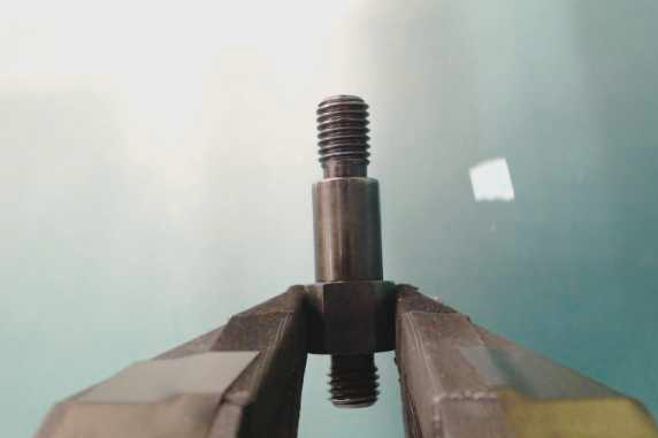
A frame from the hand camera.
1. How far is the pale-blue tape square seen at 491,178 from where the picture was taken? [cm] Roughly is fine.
23 cm.
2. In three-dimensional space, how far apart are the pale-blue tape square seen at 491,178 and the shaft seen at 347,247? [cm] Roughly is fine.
9 cm.
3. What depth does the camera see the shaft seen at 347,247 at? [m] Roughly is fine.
0.16 m.
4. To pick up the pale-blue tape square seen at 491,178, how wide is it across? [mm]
12 mm.
